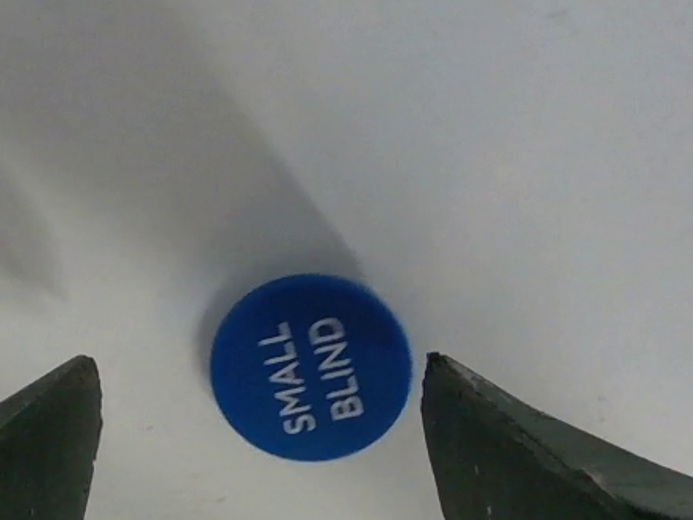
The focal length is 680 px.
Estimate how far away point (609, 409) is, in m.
0.170
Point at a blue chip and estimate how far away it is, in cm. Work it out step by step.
Location: (309, 348)
Edges: (210, 368), (411, 368)
Size in pixels = 411 - 210 = 201 px
Real size ≈ 4.9 cm
Distance = focal length × real size / size in pixels = 680 × 4.9 / 201 = 16.6 cm
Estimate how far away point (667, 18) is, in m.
0.133
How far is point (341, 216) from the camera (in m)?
0.152
